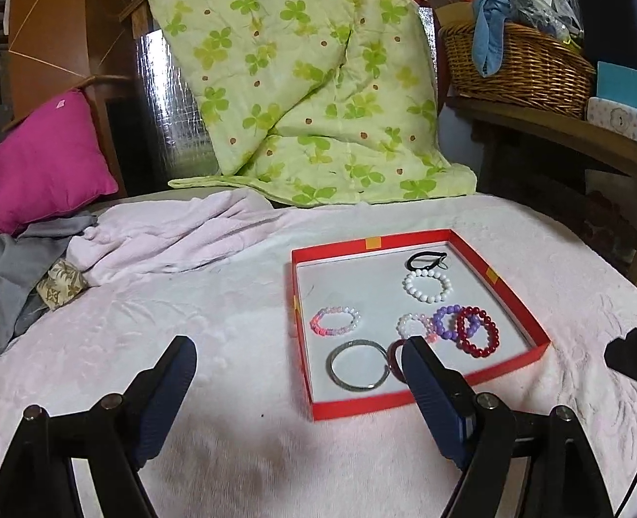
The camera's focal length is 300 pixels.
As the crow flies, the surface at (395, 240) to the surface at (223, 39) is 79 cm.
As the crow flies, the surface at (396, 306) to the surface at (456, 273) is 12 cm.
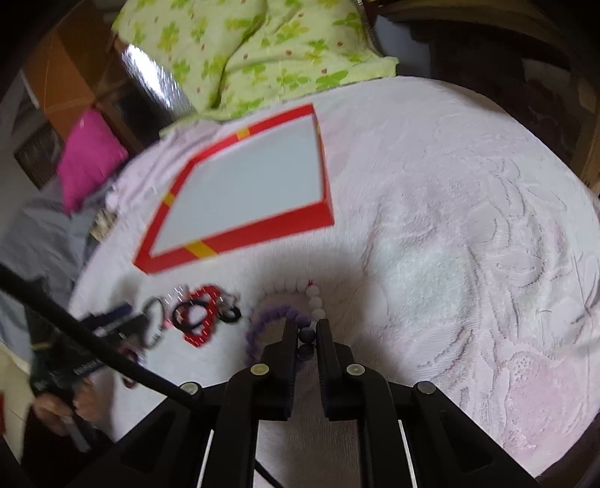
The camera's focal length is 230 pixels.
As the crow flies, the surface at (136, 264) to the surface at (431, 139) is 41 cm.
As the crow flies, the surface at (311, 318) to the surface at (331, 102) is 44 cm.
